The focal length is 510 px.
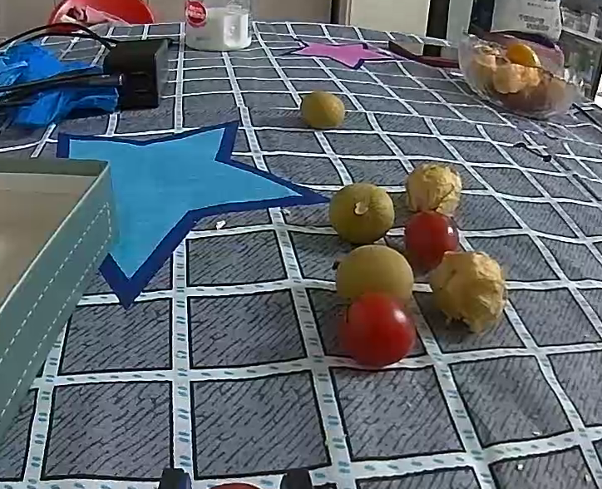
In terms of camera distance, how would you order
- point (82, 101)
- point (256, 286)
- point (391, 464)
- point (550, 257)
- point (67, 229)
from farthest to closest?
1. point (82, 101)
2. point (550, 257)
3. point (256, 286)
4. point (67, 229)
5. point (391, 464)

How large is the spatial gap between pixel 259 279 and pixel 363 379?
0.190 ft

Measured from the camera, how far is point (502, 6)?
156.0 centimetres

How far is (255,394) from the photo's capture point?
14.5cm

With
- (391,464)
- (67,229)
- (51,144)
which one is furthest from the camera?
(51,144)

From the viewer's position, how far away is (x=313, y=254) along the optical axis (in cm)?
20.7

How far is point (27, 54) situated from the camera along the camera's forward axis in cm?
36.4

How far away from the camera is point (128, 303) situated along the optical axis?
0.569 feet

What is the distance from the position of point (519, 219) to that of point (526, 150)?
123mm

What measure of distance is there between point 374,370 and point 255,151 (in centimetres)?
16.4

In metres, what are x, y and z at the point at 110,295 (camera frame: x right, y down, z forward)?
(-0.069, 0.017, 0.177)

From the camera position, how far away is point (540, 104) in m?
0.420

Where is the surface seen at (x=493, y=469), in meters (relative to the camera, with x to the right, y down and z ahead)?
(0.058, 0.062, 0.132)

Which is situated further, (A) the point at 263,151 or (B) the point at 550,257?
(A) the point at 263,151

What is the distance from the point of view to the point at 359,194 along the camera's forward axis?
0.209 metres

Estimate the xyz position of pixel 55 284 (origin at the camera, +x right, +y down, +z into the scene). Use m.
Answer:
(-0.078, 0.010, 0.150)

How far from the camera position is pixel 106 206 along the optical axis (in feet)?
0.614

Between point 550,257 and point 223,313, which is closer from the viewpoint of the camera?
point 223,313

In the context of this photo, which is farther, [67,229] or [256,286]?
[256,286]

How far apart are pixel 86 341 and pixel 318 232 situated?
10.8 centimetres

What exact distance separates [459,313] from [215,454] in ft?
0.320

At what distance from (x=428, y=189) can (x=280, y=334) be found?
110mm

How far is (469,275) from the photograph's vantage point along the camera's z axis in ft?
0.567
